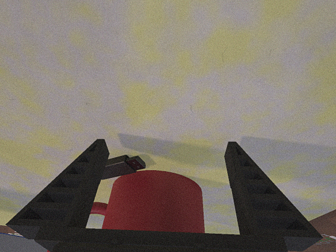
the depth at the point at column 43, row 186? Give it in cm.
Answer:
Approximately 20.1 cm.
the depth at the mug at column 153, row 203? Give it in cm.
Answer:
Approximately 14.8 cm.
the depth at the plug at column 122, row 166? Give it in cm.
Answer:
Approximately 15.2 cm.
